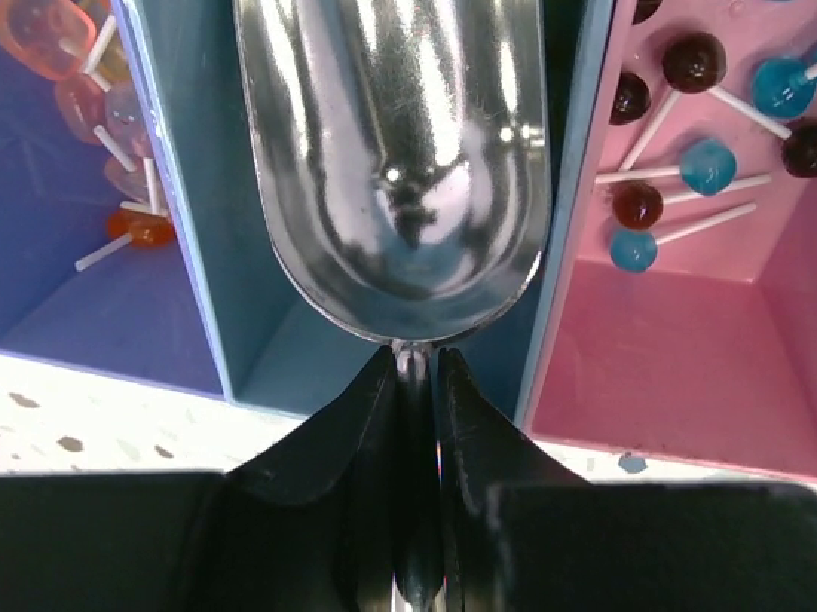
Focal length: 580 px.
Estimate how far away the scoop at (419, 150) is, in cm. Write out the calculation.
Physical span: about 6.0 cm
Opposite edges: (255, 159), (547, 144)
Span in pixels = sqrt((547 - 255)^2 + (159 - 144)^2) = 292 px
Distance from the camera = focal length * physical span / span in pixels = 580 * 6.0 / 292 = 11.9 cm
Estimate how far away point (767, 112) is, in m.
0.14
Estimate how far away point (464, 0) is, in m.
0.10
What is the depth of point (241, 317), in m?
0.14
